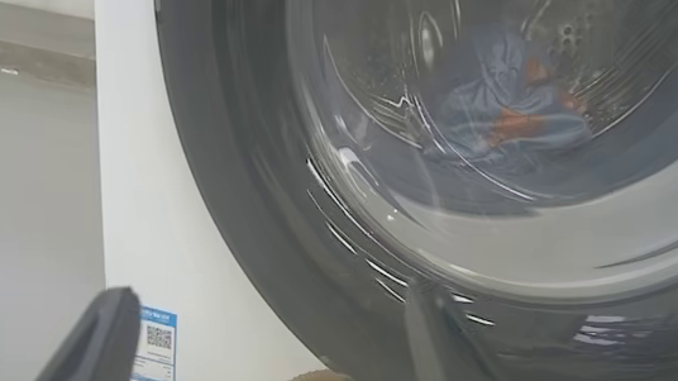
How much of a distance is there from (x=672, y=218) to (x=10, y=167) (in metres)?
0.987

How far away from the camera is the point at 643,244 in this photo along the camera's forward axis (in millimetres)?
505

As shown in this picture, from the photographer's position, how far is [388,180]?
0.507 meters

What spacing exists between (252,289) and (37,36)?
1025 millimetres

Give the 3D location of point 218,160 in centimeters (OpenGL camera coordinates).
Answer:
(-9.1, 2.3, -47.4)

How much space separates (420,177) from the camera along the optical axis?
1.672ft

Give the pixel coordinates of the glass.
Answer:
(505,106)

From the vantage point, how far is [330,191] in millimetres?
494

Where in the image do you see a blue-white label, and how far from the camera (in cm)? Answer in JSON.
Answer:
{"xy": [158, 348], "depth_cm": 61.6}

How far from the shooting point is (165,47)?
44.0 cm

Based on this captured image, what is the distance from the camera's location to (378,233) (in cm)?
50.9

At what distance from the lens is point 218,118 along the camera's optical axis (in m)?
0.460

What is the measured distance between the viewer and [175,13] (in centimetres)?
42.5

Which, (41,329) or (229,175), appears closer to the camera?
(229,175)

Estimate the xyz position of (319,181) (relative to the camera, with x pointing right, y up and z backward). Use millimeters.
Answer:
(-14, 6, -490)

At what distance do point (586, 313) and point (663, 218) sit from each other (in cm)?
9.5

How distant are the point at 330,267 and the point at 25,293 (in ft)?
1.625

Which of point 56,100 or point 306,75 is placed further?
point 56,100

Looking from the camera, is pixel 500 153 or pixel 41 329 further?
pixel 41 329
